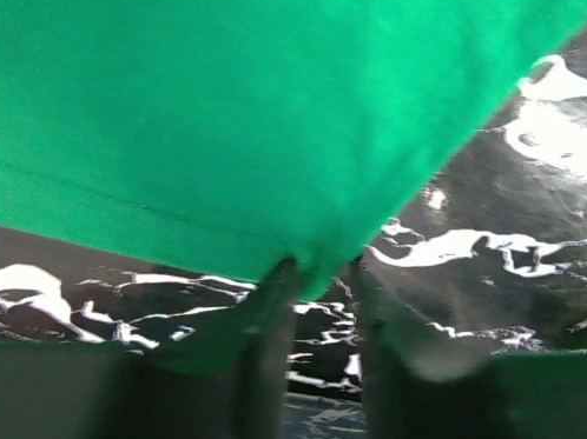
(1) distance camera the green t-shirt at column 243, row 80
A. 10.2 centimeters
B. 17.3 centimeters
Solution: A
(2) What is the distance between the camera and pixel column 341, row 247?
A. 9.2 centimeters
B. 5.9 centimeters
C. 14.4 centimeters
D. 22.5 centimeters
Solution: C
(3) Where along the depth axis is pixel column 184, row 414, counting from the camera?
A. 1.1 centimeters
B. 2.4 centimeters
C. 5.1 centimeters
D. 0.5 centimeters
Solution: C
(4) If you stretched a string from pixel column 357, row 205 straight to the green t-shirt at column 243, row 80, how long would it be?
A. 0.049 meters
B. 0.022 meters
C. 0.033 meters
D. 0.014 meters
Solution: A
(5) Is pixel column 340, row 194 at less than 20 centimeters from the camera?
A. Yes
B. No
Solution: A
